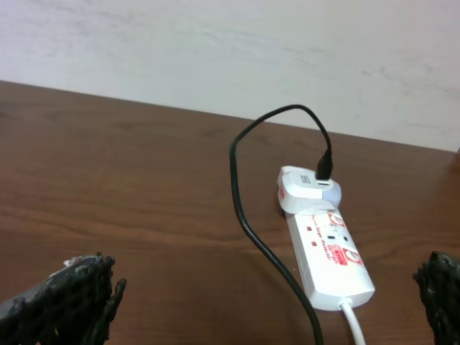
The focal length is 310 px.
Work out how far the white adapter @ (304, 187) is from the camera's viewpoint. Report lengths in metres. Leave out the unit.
0.35

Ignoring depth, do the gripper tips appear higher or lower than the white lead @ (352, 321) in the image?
higher

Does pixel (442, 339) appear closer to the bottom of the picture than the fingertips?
yep

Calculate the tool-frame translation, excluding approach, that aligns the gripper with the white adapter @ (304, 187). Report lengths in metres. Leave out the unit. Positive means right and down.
(0.05, 0.09)

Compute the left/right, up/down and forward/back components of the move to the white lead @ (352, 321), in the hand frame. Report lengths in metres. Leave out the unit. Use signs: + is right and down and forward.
(0.07, 0.14, 0.10)

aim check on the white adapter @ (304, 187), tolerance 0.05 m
nope

